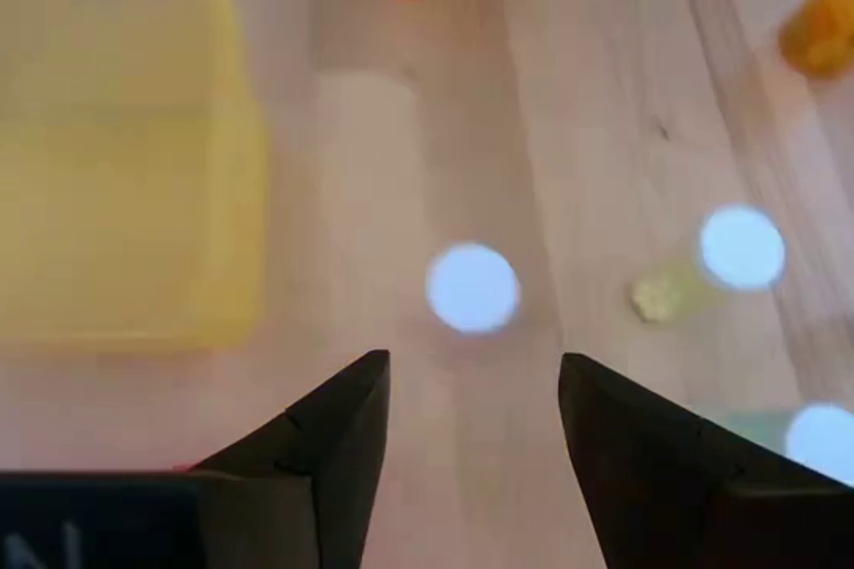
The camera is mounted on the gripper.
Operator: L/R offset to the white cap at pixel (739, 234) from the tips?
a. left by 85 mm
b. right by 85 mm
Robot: b.
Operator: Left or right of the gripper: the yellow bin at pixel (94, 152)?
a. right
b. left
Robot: b.
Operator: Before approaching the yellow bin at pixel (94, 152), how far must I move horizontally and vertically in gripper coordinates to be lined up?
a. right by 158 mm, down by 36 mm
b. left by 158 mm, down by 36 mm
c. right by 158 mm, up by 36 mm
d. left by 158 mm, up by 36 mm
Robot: d.
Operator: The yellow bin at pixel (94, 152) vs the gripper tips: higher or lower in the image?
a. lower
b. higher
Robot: b.
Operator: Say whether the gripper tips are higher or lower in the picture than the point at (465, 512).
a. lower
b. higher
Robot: b.
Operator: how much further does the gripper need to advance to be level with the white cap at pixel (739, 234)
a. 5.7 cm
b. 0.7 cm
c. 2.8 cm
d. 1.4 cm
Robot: a.
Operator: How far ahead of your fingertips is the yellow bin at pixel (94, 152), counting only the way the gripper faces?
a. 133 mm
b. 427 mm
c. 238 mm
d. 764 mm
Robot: a.
